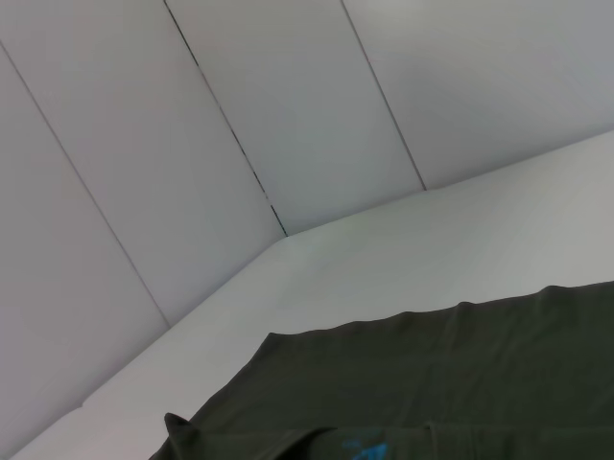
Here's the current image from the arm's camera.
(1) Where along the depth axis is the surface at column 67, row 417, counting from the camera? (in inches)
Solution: roughly 34.2 in
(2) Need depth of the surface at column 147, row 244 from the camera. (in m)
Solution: roughly 1.089 m
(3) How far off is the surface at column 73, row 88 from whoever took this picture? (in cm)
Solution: roughly 104.8 cm
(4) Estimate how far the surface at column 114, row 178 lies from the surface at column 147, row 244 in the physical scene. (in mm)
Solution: roughly 134 mm
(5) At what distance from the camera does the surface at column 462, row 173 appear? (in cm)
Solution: roughly 103.4 cm
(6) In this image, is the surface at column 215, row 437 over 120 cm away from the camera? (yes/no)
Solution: no
